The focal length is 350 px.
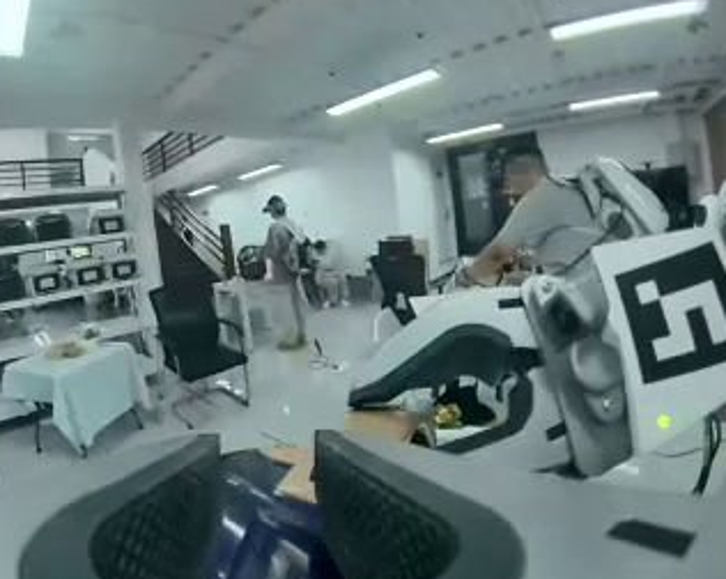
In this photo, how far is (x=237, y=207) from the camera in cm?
579.4

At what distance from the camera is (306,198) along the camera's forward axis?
5.443 meters

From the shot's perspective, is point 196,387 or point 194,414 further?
point 196,387

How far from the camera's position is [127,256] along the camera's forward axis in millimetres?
2537

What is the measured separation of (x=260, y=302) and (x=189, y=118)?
2460 mm

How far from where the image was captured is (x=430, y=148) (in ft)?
18.682

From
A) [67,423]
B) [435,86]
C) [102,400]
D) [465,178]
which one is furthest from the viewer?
[465,178]

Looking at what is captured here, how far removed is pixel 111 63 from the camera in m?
1.959

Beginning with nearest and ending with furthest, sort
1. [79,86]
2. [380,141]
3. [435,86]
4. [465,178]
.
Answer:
[79,86] → [435,86] → [380,141] → [465,178]

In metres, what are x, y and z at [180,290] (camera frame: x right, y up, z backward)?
(-1.369, -0.021, -2.364)

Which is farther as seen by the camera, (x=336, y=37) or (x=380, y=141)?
(x=380, y=141)

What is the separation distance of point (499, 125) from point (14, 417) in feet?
22.283

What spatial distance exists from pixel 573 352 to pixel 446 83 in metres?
4.674

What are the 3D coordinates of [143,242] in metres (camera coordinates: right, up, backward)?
(-2.066, 0.443, -2.819)

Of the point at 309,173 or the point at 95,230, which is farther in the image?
the point at 309,173

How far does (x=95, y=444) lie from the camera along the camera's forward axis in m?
1.775

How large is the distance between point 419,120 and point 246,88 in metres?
3.029

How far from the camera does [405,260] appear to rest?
306.5 centimetres

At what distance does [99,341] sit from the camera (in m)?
1.887

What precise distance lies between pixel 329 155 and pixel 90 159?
583.5 centimetres

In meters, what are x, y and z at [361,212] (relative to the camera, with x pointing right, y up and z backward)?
(0.004, 1.184, -5.313)

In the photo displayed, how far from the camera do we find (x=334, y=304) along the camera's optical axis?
532.4 centimetres

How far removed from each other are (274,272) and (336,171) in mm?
2508
